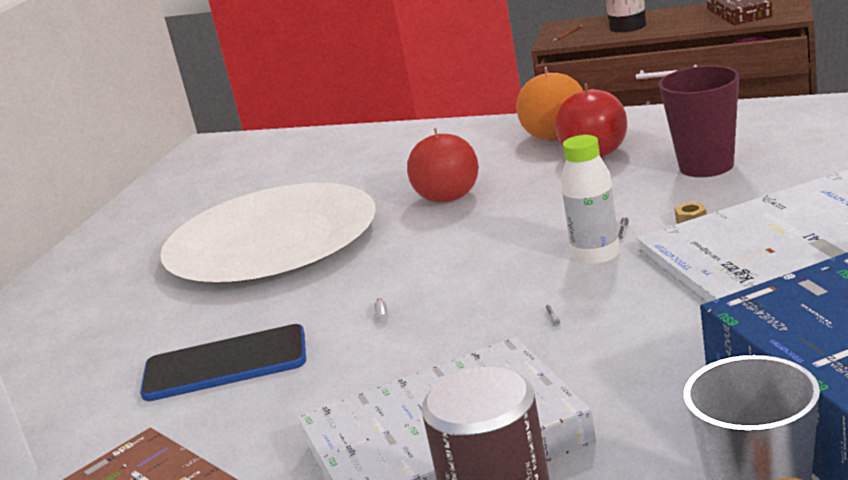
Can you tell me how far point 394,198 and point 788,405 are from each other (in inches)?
25.46

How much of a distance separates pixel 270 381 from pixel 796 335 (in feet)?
1.421

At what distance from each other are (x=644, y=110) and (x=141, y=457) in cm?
74.8

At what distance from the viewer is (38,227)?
1.326 m

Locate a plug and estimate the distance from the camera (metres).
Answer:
[381,309], 1.045 metres

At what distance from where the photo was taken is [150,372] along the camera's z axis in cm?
102.5

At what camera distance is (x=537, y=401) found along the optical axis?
843 mm

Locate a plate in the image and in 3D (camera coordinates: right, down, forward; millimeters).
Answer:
[268, 232], at (-164, -8, 1262)

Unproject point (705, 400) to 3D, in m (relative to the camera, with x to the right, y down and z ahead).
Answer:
(0.168, 0.096, 0.717)

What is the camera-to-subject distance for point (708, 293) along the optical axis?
964 millimetres

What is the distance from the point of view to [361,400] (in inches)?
34.92

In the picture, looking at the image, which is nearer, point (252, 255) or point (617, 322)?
point (617, 322)

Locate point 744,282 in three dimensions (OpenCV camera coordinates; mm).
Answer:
(259, 34, 967)

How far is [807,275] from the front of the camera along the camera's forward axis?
0.828 meters

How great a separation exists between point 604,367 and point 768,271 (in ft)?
0.560

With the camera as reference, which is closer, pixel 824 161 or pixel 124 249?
pixel 824 161

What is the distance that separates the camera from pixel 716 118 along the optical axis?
3.799ft

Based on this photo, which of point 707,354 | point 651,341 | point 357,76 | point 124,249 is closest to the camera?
point 707,354

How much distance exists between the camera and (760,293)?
81.8cm
